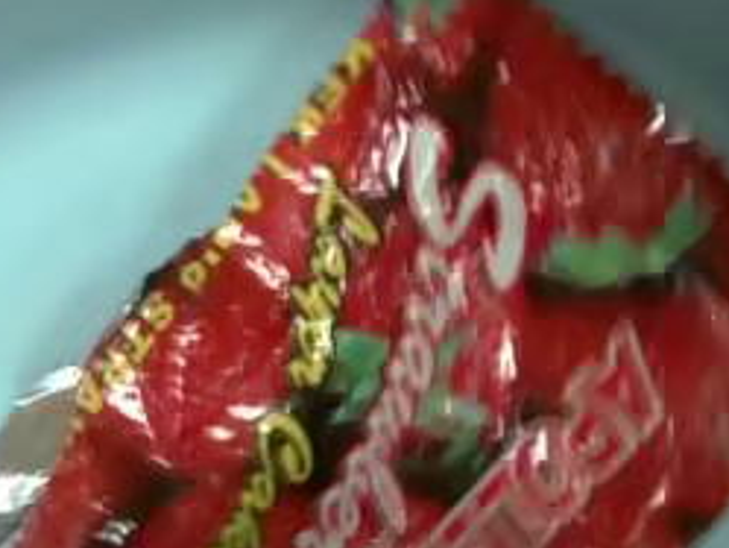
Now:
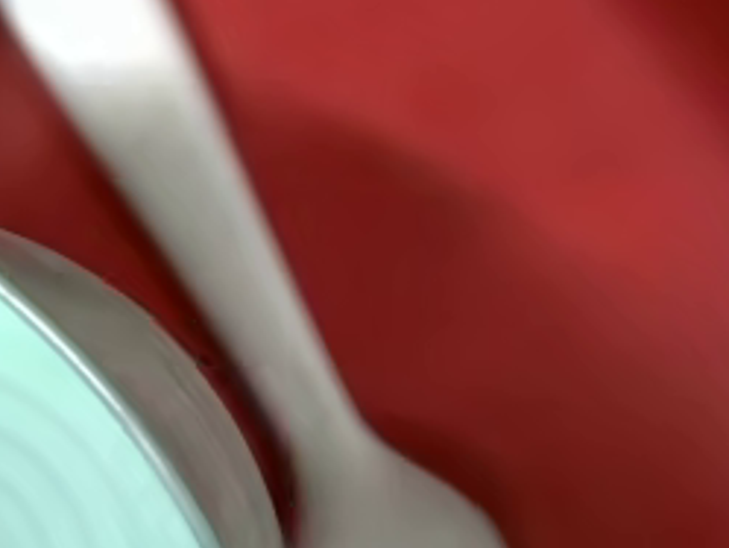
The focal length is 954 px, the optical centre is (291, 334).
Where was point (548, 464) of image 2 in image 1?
out of view
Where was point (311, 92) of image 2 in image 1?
out of view
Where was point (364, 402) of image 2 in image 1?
out of view
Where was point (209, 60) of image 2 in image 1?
out of view
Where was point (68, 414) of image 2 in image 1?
out of view
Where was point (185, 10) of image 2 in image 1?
out of view
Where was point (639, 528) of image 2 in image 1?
out of view
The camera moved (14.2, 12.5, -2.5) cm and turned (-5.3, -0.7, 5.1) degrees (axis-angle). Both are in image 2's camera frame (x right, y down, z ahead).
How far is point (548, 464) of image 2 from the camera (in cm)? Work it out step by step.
Same point in image 1: out of view, so can't triangulate
Depth ≈ 15.5 cm
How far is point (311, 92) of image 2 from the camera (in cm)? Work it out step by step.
Same point in image 1: out of view, so can't triangulate
Depth ≈ 14.4 cm
